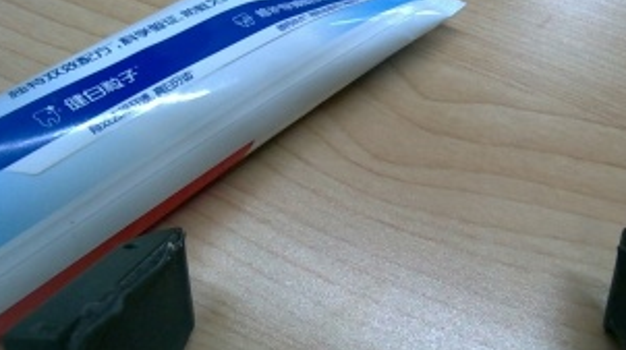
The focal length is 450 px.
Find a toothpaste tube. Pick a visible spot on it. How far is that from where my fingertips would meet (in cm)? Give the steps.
Where the fingertips would meet: pixel (393, 247), depth ≈ 11.2 cm
Toothpaste tube: pixel (61, 166), depth ≈ 8.5 cm
Ahead = object depth - fingertip depth = 8.5 - 11.2 = -2.7 cm
Right of the fingertips ≈ -6.5 cm
Down from the fingertips ≈ -1.7 cm
Total distance = sqrt(ahead^2 + right^2 + down^2) = sqrt((-2.7)^2 + (-6.5)^2 + (-1.7)^2) = 7.2 cm
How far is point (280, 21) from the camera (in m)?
0.111
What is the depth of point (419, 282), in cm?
10.4
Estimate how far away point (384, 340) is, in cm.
9.8
